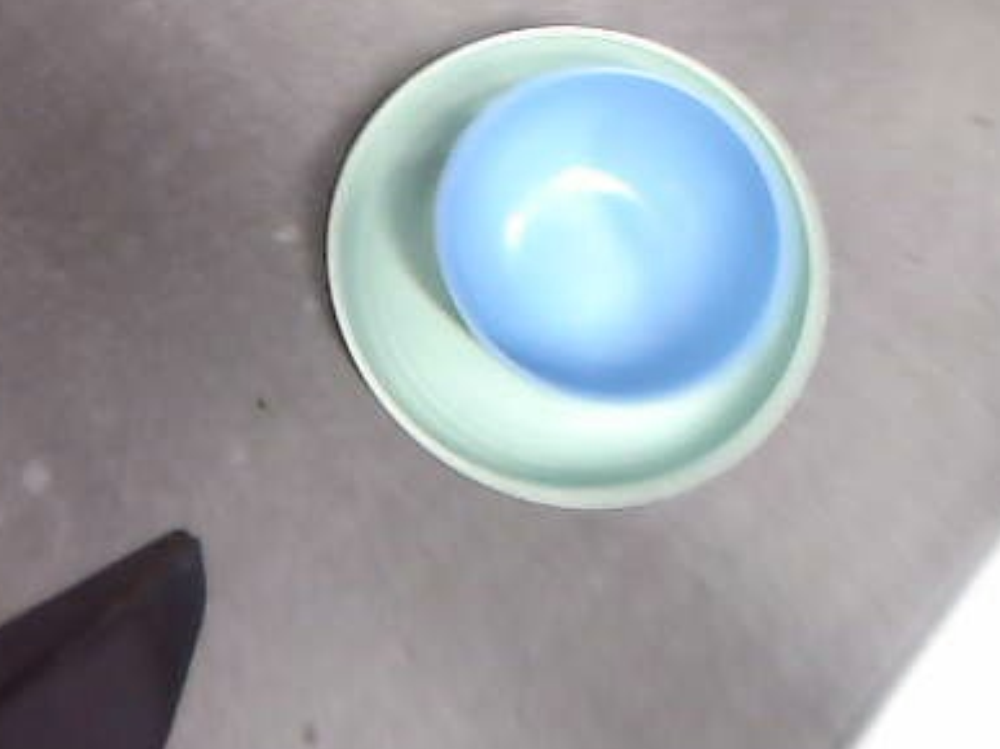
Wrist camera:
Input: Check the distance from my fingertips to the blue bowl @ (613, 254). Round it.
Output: 15 in
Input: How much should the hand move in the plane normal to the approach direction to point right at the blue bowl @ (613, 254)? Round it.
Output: left by 1 in, down by 4 in
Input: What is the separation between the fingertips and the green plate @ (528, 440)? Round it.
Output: 14 in
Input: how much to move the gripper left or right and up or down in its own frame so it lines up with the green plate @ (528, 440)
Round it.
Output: left by 2 in, down by 6 in
